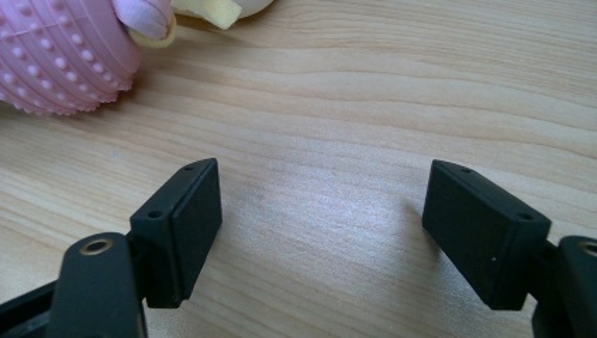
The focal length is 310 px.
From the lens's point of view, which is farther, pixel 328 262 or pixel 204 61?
pixel 204 61

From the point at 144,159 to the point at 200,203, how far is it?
2.04 inches

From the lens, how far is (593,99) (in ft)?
0.428

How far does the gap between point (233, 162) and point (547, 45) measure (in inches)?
6.24

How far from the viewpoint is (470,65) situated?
14.0 centimetres

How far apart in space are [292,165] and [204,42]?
0.079m

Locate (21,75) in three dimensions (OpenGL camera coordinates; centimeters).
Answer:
(-8.3, 2.8, -9.1)

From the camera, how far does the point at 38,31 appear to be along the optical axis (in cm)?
8.6

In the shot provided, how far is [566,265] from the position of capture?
55 millimetres

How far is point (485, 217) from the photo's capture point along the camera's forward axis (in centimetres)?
6.6

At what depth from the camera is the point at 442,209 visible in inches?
3.16

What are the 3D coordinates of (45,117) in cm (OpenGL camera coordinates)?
(-10.3, 2.1, -12.4)

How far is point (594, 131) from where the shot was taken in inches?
4.80

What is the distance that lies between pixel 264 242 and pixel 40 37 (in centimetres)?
8.9

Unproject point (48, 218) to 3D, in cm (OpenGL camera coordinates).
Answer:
(-8.5, -1.7, -10.3)

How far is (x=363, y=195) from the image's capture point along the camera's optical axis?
0.107m

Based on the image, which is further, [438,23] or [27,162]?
[438,23]

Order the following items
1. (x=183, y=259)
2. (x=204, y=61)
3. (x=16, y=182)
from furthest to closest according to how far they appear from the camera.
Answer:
(x=204, y=61) > (x=16, y=182) > (x=183, y=259)

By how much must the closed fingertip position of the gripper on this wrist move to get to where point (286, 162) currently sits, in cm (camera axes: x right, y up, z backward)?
(-1.3, 0.9, -0.1)

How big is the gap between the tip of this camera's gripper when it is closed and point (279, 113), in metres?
0.036

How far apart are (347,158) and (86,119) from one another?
0.106 metres

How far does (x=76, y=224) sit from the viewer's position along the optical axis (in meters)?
0.102

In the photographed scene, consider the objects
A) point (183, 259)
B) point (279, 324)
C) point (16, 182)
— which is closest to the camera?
point (183, 259)

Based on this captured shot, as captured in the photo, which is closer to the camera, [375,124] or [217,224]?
[217,224]

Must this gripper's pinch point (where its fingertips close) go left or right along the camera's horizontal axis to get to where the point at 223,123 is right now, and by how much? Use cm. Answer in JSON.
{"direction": "left", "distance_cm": 3.9}

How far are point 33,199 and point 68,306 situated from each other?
8.4 cm

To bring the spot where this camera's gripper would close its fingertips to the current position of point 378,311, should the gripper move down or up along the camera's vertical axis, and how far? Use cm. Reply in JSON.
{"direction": "down", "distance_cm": 3.5}
